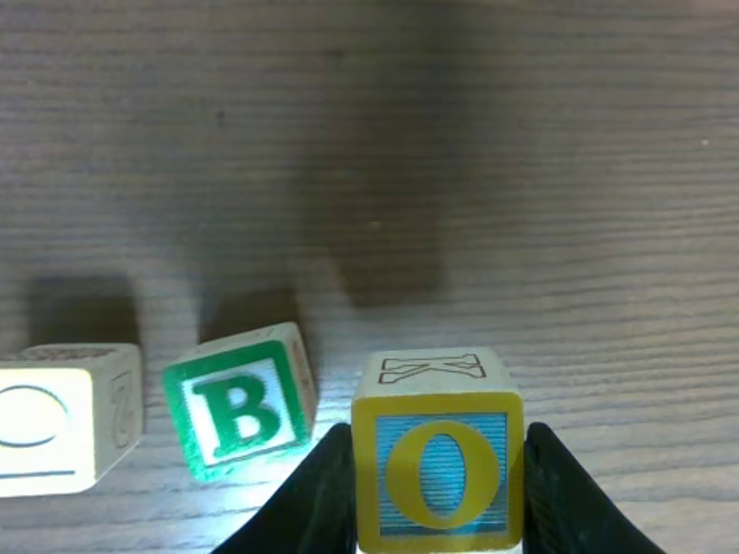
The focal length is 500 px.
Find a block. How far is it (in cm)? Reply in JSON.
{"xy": [438, 399], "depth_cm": 8.1}
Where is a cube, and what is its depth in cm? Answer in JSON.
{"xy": [239, 382], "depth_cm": 12.0}
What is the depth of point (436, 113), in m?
0.15
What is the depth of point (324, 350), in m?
0.15
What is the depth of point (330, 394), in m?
0.15
